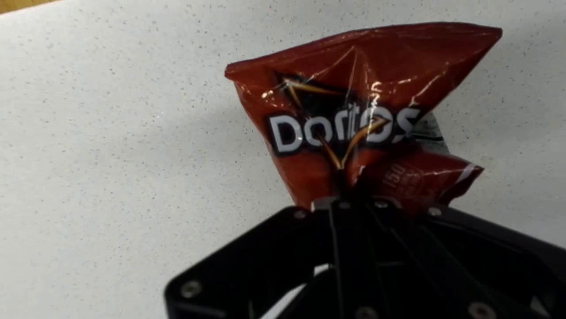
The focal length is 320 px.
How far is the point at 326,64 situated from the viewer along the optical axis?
0.458ft

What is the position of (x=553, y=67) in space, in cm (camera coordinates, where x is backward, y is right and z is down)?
(-36.8, 30.4, -10.5)

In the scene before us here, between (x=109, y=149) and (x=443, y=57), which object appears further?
(x=109, y=149)

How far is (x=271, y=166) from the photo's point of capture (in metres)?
0.399

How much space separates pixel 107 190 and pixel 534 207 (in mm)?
567

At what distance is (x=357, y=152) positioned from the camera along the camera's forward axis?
146mm

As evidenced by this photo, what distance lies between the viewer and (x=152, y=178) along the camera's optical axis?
0.401m

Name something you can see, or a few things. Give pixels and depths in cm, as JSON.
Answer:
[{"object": "packet", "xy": [376, 53], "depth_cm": 13.7}, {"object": "pale speckled counter", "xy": [110, 177], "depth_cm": 39.9}]

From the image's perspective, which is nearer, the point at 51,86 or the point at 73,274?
the point at 51,86

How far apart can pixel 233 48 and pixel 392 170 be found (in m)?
0.255

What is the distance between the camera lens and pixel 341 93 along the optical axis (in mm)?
143

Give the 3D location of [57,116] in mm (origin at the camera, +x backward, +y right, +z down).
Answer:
(-366, -257, -50)

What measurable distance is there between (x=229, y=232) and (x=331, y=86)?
0.337 metres

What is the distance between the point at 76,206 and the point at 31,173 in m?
0.063

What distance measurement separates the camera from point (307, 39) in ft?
1.129

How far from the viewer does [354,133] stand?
0.145 m

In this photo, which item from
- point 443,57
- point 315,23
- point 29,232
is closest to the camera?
point 443,57

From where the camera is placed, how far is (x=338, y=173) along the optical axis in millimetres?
152
